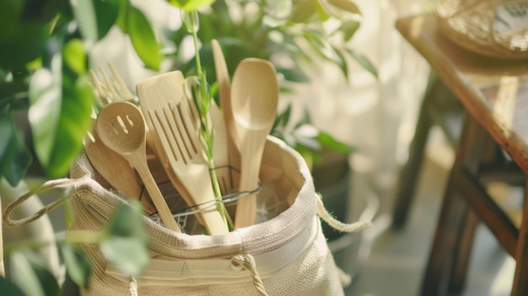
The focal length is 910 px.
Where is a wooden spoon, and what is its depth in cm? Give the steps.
Pixel: (253, 126)
Edge pixels: (245, 225), (256, 60)
Size in pixels = sqrt((256 - 245)**2 + (225 - 60)**2) = 165 px
True size ~ 20.7 cm
Depth = focal length * true size / size in pixels = 910 * 20.7 / 165 = 114.2 cm
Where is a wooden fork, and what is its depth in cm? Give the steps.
Pixel: (180, 146)
Edge pixels: (155, 77), (214, 234)
Size in pixels = sqrt((214 - 155)**2 + (234 - 77)**2) = 168 px
True size ~ 20.1 cm
Depth = focal length * true size / size in pixels = 910 * 20.1 / 168 = 108.9 cm
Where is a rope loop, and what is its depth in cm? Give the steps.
Pixel: (338, 223)
Edge pixels: (317, 210), (371, 226)
Size in pixels = sqrt((371 - 317)**2 + (226 - 210)**2) = 56 px
True size ~ 7.1 cm
Depth = focal length * true size / size in pixels = 910 * 7.1 / 56 = 115.4 cm
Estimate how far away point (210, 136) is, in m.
1.13
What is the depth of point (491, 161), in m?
1.65
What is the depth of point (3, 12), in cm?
76.0
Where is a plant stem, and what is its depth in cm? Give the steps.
Pixel: (204, 119)
Edge pixels: (191, 13), (229, 230)
Size in pixels = sqrt((229 - 191)**2 + (230 - 13)**2) = 220 px
True size ~ 27.0 cm
Depth = focal length * true size / size in pixels = 910 * 27.0 / 220 = 111.7 cm
